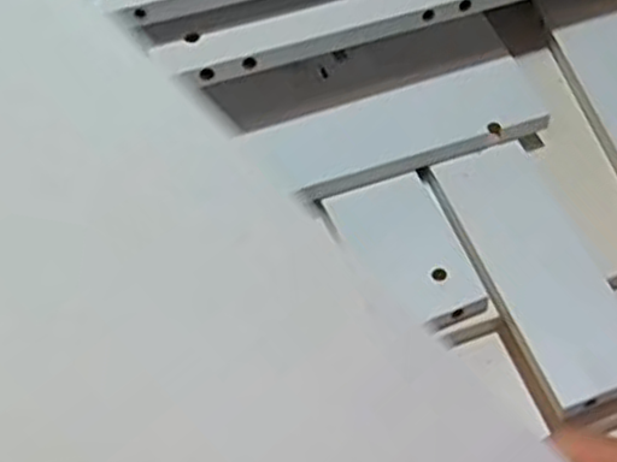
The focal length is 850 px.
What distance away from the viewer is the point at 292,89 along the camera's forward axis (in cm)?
74.0

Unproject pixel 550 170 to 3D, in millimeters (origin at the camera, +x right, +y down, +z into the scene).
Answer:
(195, -50, 669)

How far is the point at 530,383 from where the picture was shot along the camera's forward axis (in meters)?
0.582

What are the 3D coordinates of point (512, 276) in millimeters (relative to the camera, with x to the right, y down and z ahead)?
(150, 33, 608)

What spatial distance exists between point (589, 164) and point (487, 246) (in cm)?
13.2

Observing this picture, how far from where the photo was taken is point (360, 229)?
66.0cm

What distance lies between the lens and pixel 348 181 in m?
0.685

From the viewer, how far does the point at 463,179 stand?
669 mm

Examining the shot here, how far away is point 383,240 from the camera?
2.151ft

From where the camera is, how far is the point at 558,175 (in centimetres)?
67.4

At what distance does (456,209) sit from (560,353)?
0.147 meters

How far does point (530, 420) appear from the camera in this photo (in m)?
0.578

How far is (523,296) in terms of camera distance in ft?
1.962

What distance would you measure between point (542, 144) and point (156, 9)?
0.313m

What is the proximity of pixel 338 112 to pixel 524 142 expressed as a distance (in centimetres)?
16.0

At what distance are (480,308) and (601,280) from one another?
3.63 inches

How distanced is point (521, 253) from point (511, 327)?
5.8 centimetres

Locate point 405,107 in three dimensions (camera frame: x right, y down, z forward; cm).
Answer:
(8.4, -10.4, 72.7)
